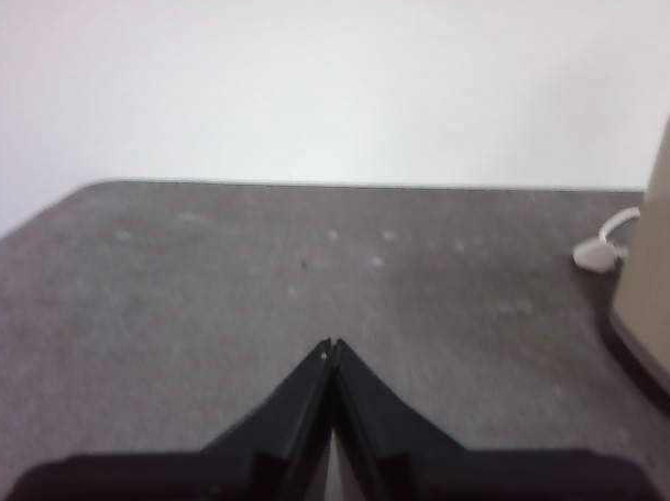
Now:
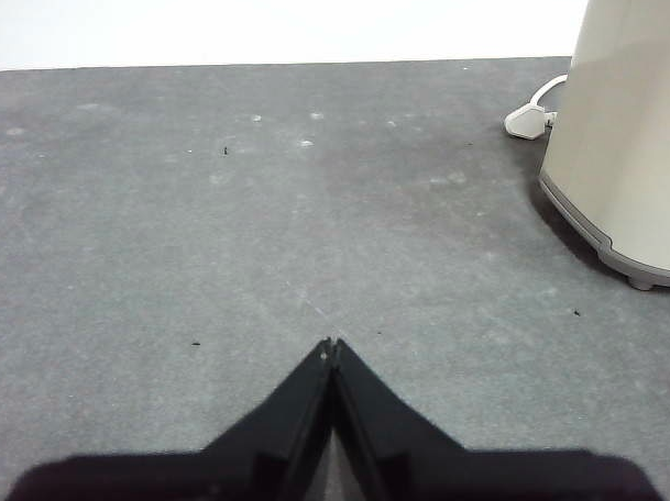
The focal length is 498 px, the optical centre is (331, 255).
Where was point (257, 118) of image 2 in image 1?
[334, 235]
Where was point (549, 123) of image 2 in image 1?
[619, 258]
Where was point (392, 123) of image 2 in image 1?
[460, 247]
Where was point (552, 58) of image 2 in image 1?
[622, 193]
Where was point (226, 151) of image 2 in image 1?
[304, 264]
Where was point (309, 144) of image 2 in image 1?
[381, 263]
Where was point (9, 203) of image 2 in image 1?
[113, 301]
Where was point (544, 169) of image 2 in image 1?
[614, 308]
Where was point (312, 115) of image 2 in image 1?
[385, 235]
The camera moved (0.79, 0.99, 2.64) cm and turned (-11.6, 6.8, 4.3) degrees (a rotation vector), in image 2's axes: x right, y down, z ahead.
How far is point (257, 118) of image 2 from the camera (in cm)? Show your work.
Match in image 1: (334, 235)
Lens distortion: small
Without the rotation = (334, 235) rotated by (11.6, -6.8, -4.3) degrees = (268, 133)
Disparity in y = 133 − 118 = 15 px
Pixels from centre = 133 − 255 = -122 px
Depth = (focal length × move down − pixels from centre × move ahead) ÷ disparity = (498 × 0.99 − (-122) × 2.64) ÷ 15 = (493.02 − (-322.08)) ÷ 15 = 815.1 ÷ 15 = 54.3 cm
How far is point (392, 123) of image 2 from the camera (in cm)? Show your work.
Match in image 1: (460, 247)
Lens distortion: small
Without the rotation = (460, 247) rotated by (11.6, -6.8, -4.3) degrees = (396, 138)
Disparity in y = 138 − 123 = 15 px
Pixels from centre = 138 − 255 = -117 px
Depth = (focal length × move down − pixels from centre × move ahead) ÷ disparity = (498 × 0.99 − (-117) × 2.64) ÷ 15 = (493.02 − (-308.88)) ÷ 15 = 801.9 ÷ 15 = 53.5 cm
